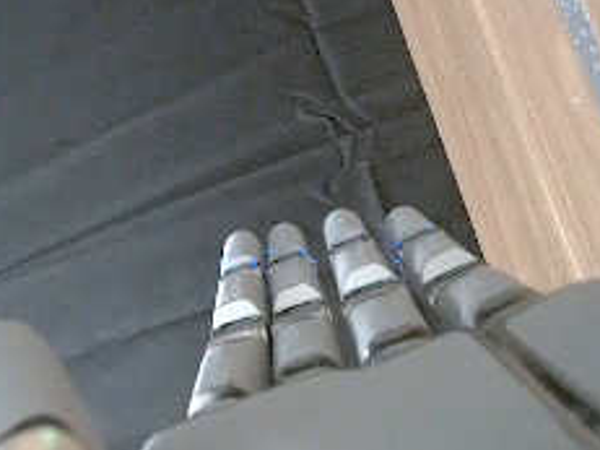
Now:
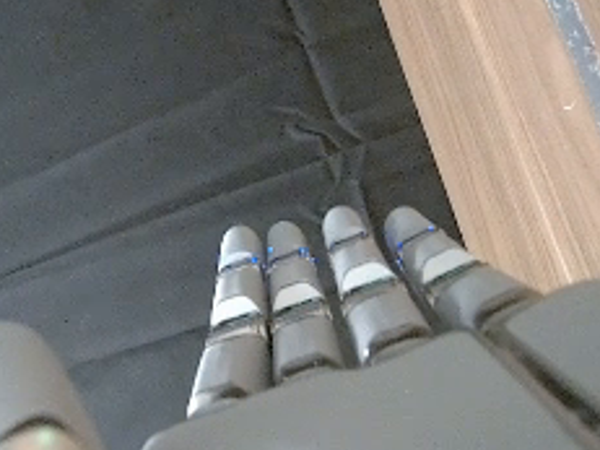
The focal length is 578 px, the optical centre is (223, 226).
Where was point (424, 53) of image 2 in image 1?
[431, 37]
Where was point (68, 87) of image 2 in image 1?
[79, 74]
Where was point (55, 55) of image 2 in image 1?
[65, 43]
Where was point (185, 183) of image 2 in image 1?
[198, 168]
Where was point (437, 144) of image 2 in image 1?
[444, 125]
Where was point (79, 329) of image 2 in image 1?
[98, 311]
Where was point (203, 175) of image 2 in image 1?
[215, 160]
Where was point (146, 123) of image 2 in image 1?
[158, 109]
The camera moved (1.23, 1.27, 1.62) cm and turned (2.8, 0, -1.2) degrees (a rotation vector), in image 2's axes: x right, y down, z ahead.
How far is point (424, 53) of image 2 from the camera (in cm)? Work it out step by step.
Match in image 1: (431, 37)
Lens distortion: small, but non-square pixels can throw off triangulation
Depth ≈ 47.6 cm
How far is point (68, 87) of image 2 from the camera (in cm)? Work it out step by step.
Match in image 1: (79, 74)
Lens distortion: small, but non-square pixels can throw off triangulation
Depth ≈ 60.6 cm
